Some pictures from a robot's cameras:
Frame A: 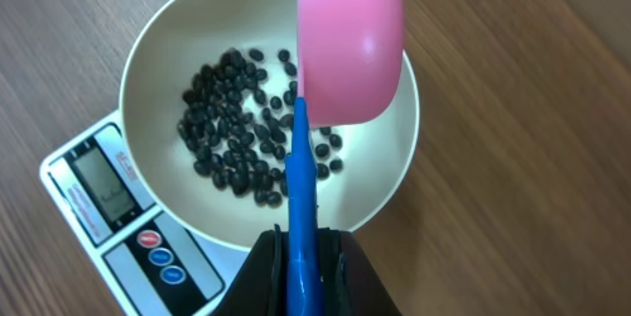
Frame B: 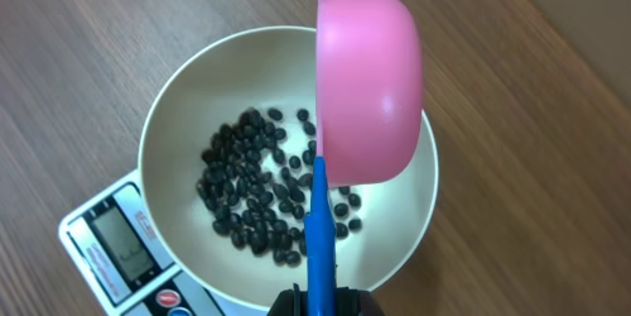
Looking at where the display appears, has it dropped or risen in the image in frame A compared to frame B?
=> risen
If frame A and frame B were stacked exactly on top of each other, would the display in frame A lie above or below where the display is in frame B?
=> above
